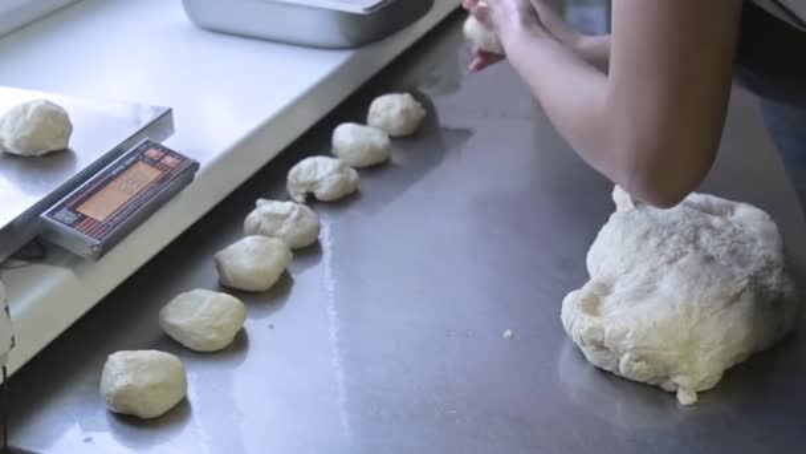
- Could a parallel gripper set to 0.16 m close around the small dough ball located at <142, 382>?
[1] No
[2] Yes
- 2
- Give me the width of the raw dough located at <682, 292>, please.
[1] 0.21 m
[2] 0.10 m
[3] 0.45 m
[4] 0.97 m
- 1
